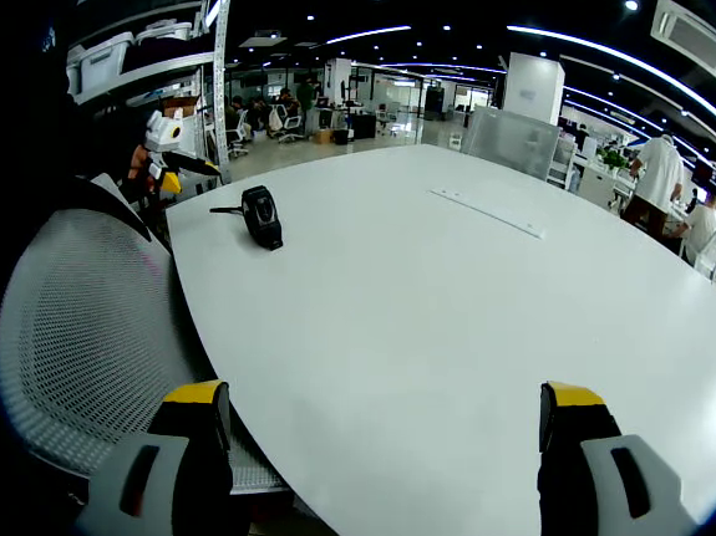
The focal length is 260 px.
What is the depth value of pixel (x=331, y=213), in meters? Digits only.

0.530

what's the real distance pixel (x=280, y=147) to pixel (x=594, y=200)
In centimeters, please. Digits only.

486.9

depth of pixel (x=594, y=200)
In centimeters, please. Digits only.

197.6

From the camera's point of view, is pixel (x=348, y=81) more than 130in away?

yes

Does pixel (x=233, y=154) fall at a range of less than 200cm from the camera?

no

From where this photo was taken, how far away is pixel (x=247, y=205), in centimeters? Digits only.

41.7

